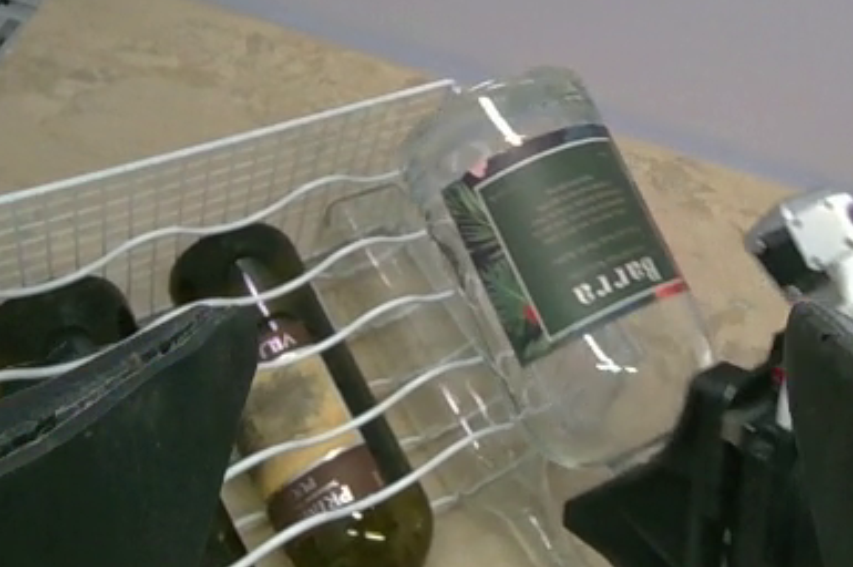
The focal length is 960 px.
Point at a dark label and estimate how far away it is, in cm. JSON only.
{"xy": [572, 260], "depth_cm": 38.6}
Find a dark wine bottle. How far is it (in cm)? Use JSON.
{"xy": [357, 559], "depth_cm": 46.1}
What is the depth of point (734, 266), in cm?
75.4
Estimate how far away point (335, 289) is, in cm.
61.0
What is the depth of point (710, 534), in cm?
33.2
